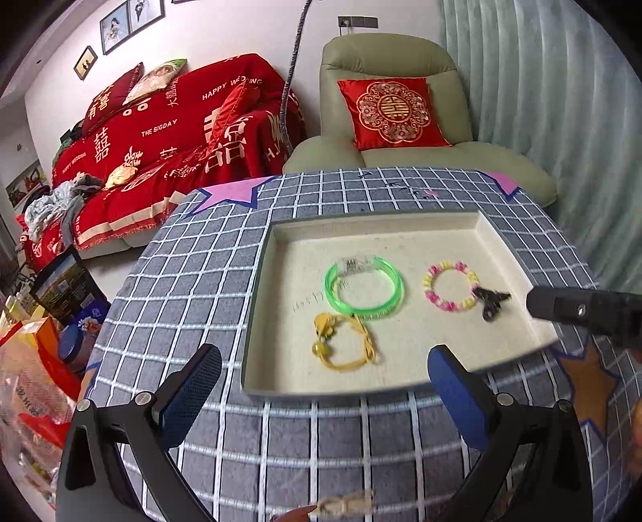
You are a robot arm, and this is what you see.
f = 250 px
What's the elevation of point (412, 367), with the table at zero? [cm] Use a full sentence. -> Point (412, 367) is 0.0 cm above the table.
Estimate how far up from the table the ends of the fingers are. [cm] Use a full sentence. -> The tool tip's height over the table is 8.4 cm.
